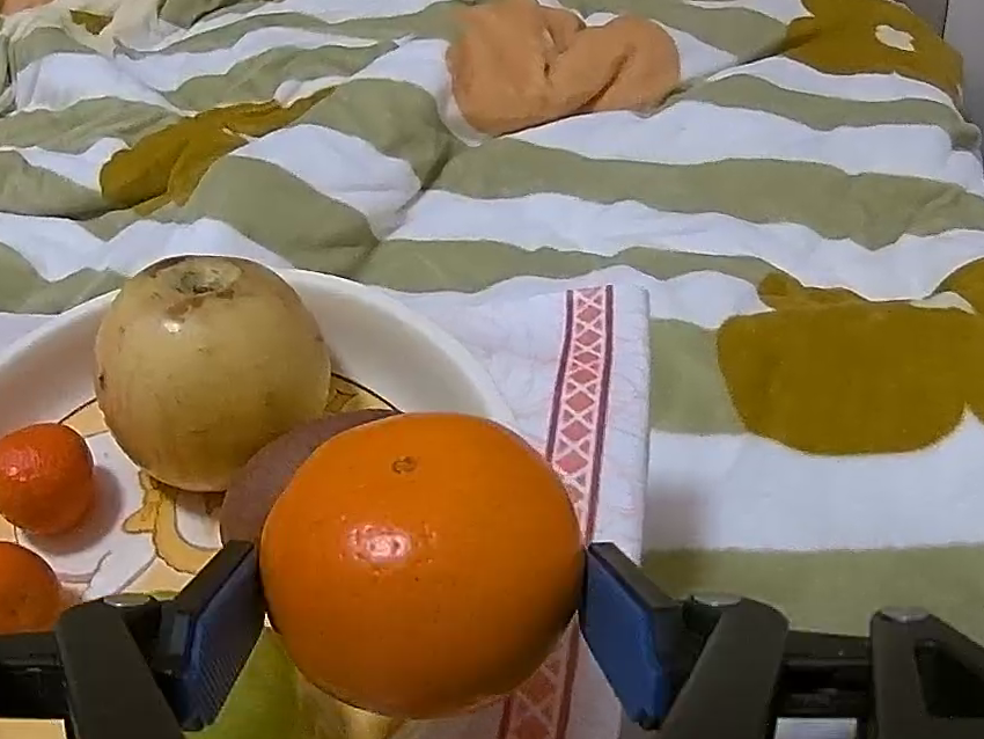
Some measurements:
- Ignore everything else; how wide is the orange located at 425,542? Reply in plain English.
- 0.050m
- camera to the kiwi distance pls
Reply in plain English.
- Roughly 0.219m from the viewpoint.
